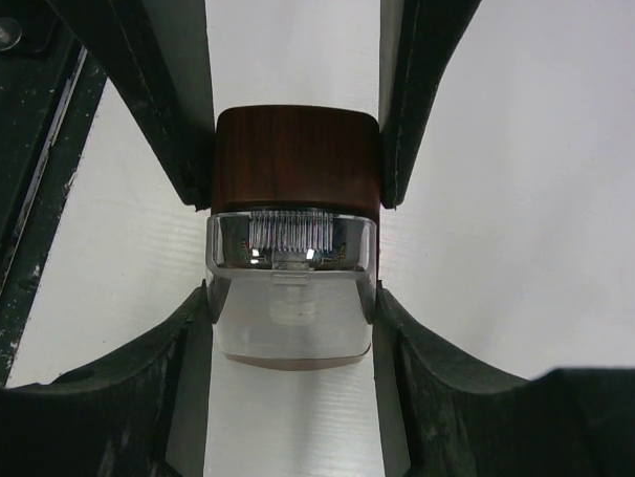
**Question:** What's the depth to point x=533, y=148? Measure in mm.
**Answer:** Approximately 318mm.

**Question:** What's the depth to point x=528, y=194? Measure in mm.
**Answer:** Approximately 308mm.

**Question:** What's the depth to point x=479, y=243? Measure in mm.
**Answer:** Approximately 296mm.

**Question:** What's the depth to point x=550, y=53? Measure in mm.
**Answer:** Approximately 342mm.

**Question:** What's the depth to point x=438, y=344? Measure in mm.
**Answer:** Approximately 94mm.

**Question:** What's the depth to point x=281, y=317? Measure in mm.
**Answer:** Approximately 121mm.

